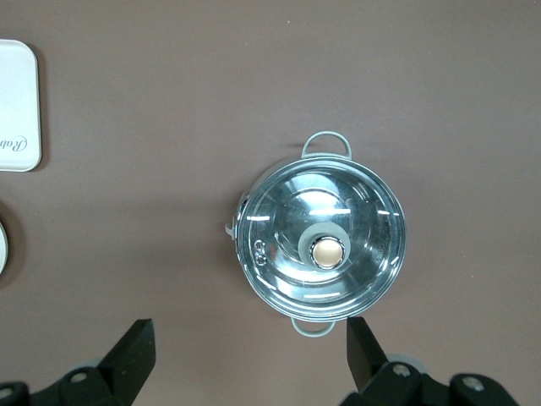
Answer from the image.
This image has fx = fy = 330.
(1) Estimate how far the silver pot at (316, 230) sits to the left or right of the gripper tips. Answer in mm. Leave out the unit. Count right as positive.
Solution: 71
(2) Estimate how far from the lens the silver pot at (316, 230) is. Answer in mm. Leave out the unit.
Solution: 432
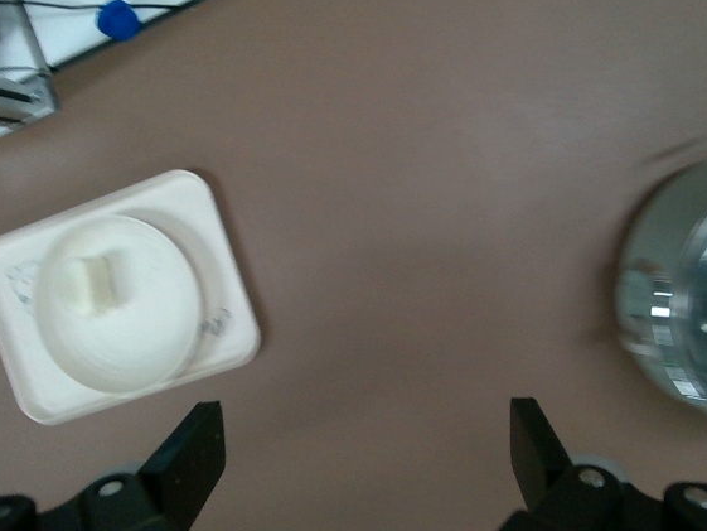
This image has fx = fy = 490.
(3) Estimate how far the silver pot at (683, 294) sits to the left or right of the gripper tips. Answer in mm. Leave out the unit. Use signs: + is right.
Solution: 229
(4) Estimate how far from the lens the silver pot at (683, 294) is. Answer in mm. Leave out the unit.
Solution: 369
